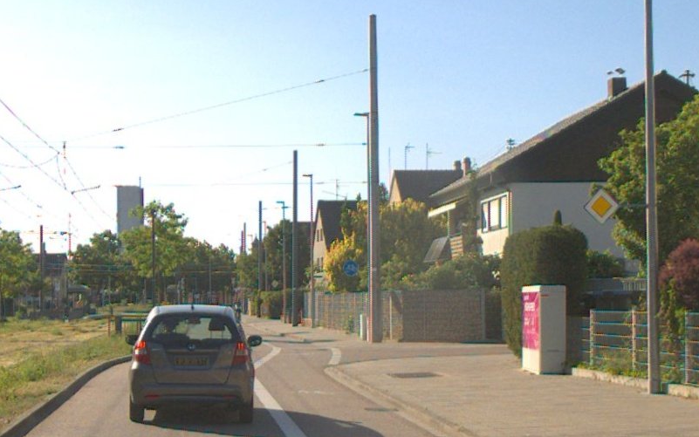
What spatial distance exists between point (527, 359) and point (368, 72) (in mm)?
27289

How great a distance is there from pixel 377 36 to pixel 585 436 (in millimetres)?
40645

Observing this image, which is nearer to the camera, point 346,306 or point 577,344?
point 577,344

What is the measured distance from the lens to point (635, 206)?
89.2 feet

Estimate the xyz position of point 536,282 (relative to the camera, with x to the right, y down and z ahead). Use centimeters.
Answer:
(383, 125, 2946)

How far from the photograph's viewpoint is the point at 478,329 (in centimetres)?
5164

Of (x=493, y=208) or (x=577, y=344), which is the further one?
(x=493, y=208)

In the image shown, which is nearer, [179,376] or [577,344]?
[179,376]

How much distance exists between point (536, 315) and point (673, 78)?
1194 inches

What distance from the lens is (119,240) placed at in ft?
218

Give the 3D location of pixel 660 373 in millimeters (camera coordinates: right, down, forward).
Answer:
(4750, 2281, 22065)

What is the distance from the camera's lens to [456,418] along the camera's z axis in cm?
1873

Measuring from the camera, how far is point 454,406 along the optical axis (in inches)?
820

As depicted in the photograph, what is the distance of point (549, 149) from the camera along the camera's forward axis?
2195 inches

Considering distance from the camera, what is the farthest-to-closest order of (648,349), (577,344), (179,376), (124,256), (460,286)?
(124,256), (460,286), (577,344), (648,349), (179,376)

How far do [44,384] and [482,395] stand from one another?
828 centimetres

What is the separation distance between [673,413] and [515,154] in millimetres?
37588

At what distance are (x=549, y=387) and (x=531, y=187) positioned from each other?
32888mm

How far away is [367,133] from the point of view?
56.8m

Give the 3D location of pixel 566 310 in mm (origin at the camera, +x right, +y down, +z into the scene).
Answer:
(4212, 1719, 27843)

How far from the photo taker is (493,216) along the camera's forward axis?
59546mm

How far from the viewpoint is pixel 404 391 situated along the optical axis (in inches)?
954

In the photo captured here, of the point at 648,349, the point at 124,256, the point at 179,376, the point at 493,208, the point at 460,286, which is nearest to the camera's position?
the point at 179,376
